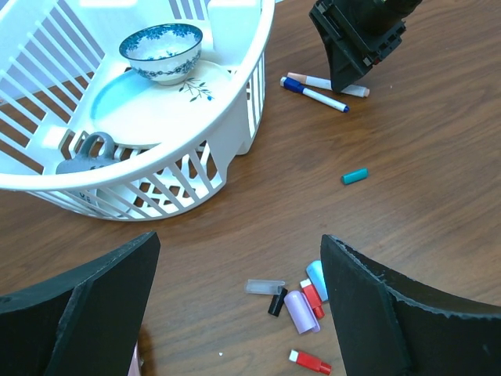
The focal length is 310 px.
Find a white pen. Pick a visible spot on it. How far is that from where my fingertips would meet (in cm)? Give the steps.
Where the fingertips would meet: pixel (238, 241), depth ≈ 14.8 cm
White pen: pixel (287, 82), depth ≈ 45.1 cm
Forward = object depth − fingertip depth = 45.1 − 14.8 = 30.3 cm
Right of the fingertips ≈ 5.6 cm
Down from the fingertips ≈ -18.4 cm
Total distance = √(forward² + right² + down²) = √(30.3² + 5.6² + (-18.4)²) = 35.9 cm
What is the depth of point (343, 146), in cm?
40.5
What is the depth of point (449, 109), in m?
0.409
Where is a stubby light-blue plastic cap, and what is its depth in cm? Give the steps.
Location: (314, 270)
Opposite edges: (312, 261), (319, 296)
Size in pixels = √((319 − 312)² + (296 − 261)²) = 36 px
Actual size ≈ 3.6 cm
Distance from the camera = focal length × actual size ÷ size in pixels = 310 × 3.6 ÷ 36 = 31.0 cm
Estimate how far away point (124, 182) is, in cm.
25.1
